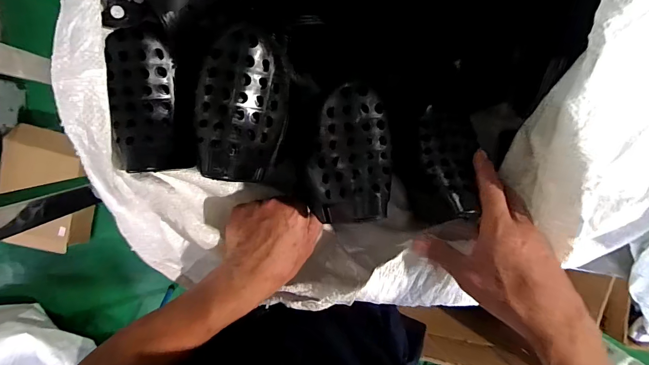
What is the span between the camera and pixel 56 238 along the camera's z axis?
122.4cm

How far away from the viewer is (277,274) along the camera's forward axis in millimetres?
358

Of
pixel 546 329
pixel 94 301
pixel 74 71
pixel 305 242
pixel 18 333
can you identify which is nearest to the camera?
pixel 74 71

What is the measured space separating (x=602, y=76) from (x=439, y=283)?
0.743ft

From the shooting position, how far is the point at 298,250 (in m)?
0.374

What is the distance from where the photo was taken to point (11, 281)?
132.4 cm

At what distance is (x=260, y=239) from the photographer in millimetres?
363

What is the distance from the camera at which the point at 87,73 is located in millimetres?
271

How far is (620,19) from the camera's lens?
252mm

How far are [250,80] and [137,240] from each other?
0.181 m

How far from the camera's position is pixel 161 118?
1.022 ft

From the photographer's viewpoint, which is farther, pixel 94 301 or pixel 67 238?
pixel 94 301

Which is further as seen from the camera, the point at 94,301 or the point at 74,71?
the point at 94,301

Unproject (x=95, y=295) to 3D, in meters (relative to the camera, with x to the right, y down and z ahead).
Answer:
(-0.979, 0.481, 1.462)

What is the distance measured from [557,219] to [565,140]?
0.261 ft

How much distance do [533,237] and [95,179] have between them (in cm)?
38.3

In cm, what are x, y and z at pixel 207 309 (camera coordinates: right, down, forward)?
(-11.2, 12.1, 33.4)

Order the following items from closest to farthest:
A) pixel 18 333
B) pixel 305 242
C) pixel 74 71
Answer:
1. pixel 74 71
2. pixel 305 242
3. pixel 18 333

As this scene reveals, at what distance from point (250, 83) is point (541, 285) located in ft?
0.954

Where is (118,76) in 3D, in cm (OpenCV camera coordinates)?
(-17.3, -8.9, 29.3)

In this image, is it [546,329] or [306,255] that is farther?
[306,255]

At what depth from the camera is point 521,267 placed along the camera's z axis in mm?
321

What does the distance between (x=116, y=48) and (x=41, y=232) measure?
1.231 meters
